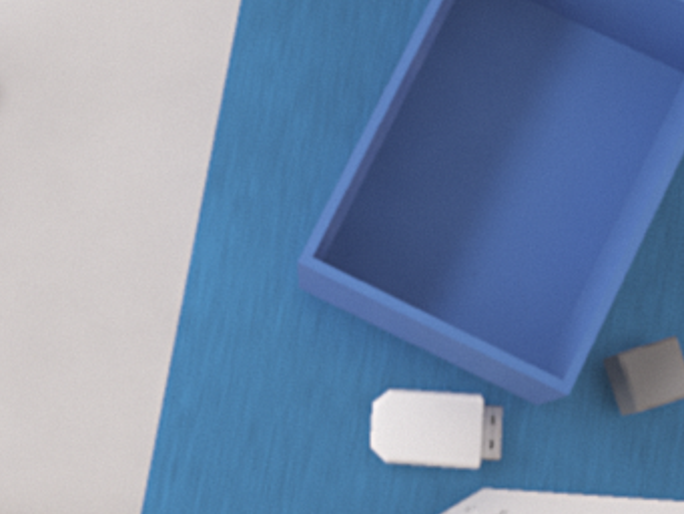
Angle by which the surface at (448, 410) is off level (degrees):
1°
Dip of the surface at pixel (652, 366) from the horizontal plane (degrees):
0°
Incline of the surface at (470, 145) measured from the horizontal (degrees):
0°
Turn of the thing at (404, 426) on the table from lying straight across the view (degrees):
4°
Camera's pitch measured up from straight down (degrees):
12°
